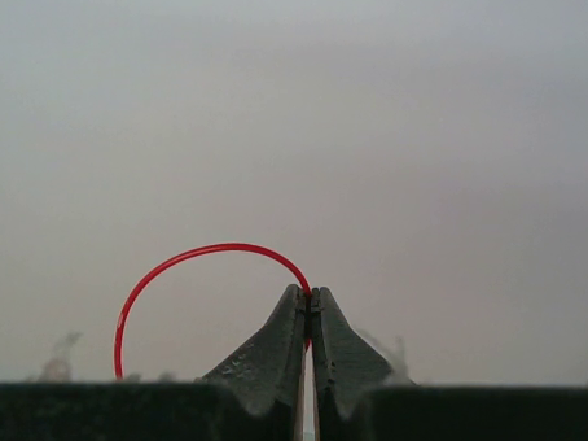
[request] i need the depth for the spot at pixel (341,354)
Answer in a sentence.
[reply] The camera depth at the spot at pixel (341,354) is 9.3cm.
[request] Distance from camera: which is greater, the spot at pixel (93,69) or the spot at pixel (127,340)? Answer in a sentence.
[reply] From the camera's viewpoint, the farther of the spot at pixel (93,69) and the spot at pixel (127,340) is the spot at pixel (127,340).
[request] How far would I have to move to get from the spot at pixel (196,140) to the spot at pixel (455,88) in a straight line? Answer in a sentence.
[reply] The actual distance between the spot at pixel (196,140) and the spot at pixel (455,88) is close to 25.3cm.
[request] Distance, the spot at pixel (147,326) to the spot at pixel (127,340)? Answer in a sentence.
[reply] The estimated distance from the spot at pixel (127,340) to the spot at pixel (147,326) is 4.6cm.
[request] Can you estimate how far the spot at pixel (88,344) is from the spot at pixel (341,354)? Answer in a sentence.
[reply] The distance of the spot at pixel (341,354) from the spot at pixel (88,344) is about 69.0cm.
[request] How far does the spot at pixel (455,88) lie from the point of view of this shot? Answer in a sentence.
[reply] The z-distance from the camera to the spot at pixel (455,88) is 45.1cm.
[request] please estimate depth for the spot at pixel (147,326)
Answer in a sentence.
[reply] The distance from the camera to the spot at pixel (147,326) is 66.6cm.
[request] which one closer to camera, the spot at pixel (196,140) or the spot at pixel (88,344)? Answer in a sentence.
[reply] Between the spot at pixel (196,140) and the spot at pixel (88,344), the one that comes first in depth is the spot at pixel (196,140).
